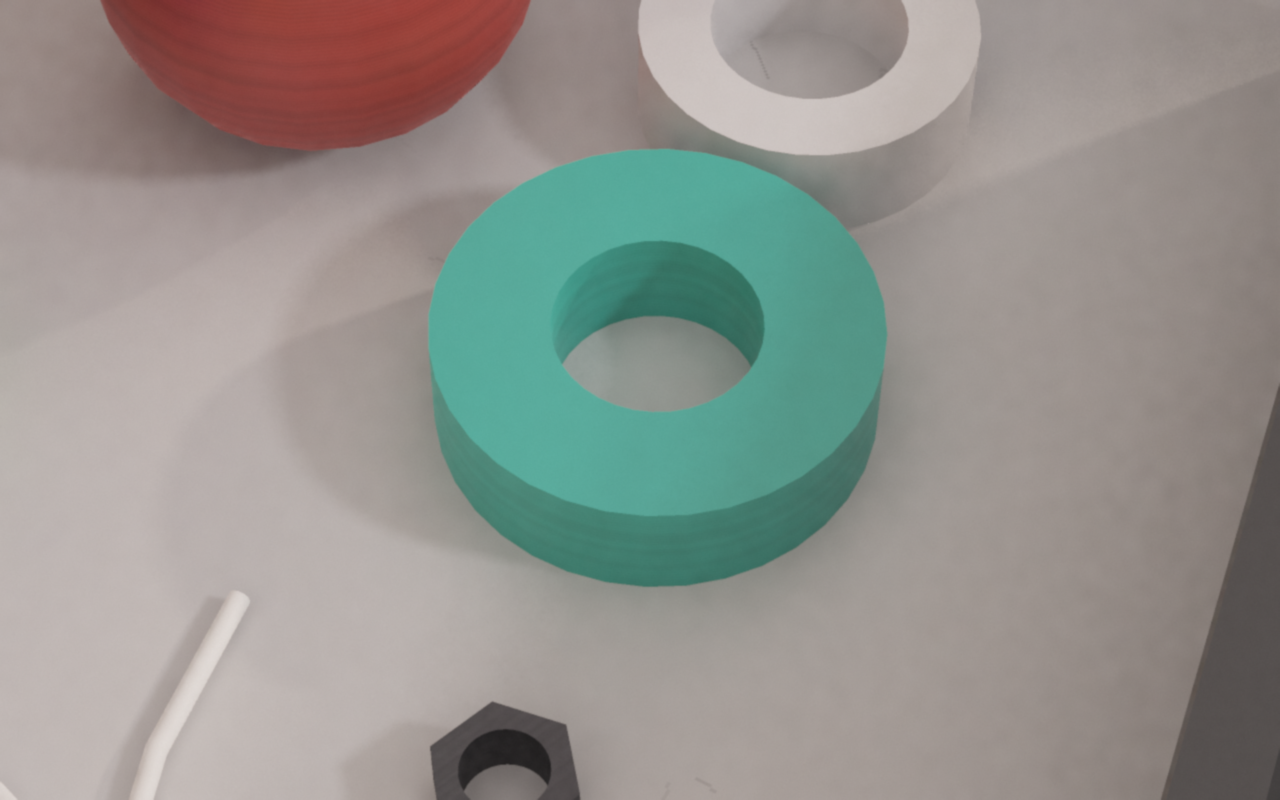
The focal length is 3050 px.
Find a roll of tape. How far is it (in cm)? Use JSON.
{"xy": [816, 140], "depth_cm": 47.5}
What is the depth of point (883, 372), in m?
0.473
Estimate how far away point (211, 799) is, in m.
0.429
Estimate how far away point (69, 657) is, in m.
0.442
